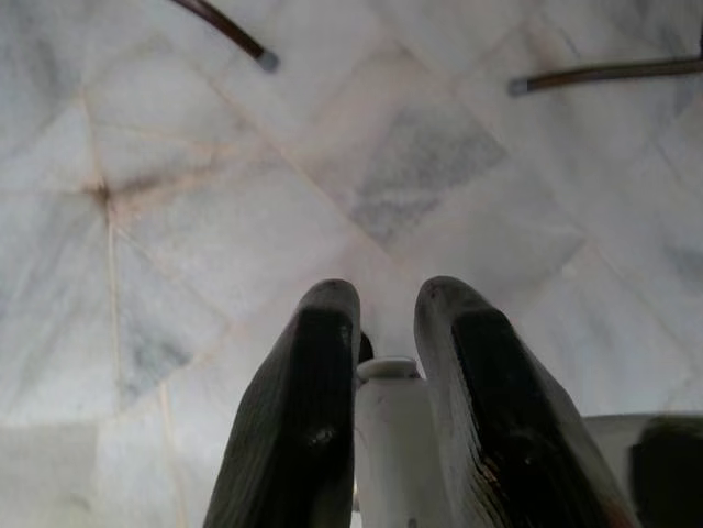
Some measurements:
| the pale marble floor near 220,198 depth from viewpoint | 64.2 cm |
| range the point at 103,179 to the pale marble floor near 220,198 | 16.7 cm |
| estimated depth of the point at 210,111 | 64.9 cm |
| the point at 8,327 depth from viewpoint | 60.8 cm |
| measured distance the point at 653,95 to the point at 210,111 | 77.4 cm |
